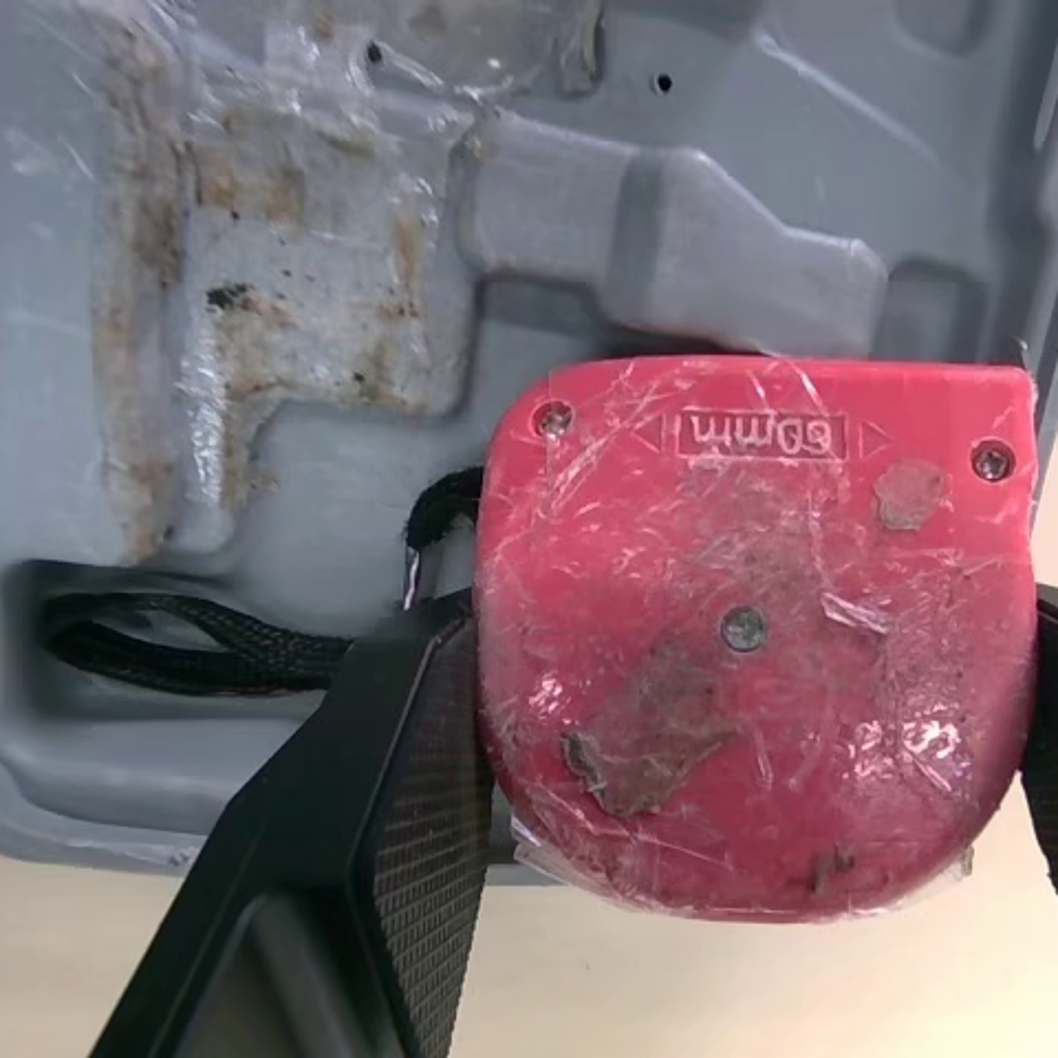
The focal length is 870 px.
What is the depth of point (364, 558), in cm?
10.5
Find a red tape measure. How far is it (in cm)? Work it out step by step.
Location: (759, 653)
Edge pixels: (753, 358), (753, 918)
Size in the image = 918 - 358 = 560 px
Physical size ~ 5.6 cm
Depth = focal length * physical size / size in the image = 870 * 5.6 / 560 = 8.7 cm
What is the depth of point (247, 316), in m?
0.096
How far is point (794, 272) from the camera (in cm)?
10.0
